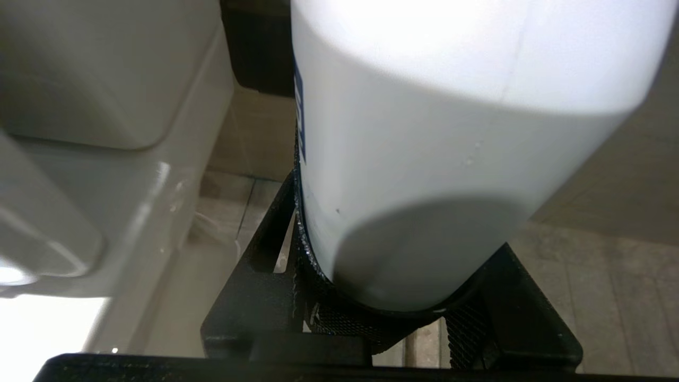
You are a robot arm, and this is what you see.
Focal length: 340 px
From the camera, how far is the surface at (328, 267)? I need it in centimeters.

Approximately 7.4 centimeters

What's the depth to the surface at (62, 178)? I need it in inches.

Approximately 8.1 inches

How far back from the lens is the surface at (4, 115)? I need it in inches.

Approximately 6.8 inches

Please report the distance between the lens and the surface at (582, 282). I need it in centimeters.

Approximately 59.8 centimeters

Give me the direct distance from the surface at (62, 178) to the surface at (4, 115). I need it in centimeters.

Approximately 4.4 centimeters

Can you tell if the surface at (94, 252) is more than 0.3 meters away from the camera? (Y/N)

N

